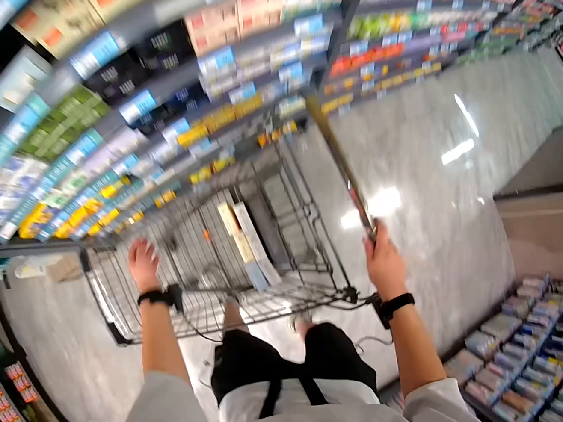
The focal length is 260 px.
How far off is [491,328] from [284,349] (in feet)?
5.26

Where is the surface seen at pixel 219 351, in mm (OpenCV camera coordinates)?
(-221, 497, 820)

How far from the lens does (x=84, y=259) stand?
0.66 m

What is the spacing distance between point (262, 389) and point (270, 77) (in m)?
0.86

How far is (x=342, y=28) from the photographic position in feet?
1.91

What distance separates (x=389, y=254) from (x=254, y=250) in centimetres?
46.2

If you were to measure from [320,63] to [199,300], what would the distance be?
0.96 m

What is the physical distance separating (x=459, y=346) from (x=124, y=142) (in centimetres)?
223.0

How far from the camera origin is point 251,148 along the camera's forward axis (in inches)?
50.59

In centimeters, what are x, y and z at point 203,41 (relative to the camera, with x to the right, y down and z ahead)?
(-15.7, -34.3, 43.5)

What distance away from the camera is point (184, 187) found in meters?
1.28

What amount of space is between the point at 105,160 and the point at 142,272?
1.104 feet

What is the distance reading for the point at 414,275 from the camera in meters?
1.50

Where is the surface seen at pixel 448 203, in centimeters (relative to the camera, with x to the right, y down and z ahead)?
(114.1, -6.4, 154.0)

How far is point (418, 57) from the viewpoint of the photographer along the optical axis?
1.15 metres

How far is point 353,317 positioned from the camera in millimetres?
1390

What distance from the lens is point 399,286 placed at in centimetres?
44.6

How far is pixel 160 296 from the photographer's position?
50.2 centimetres
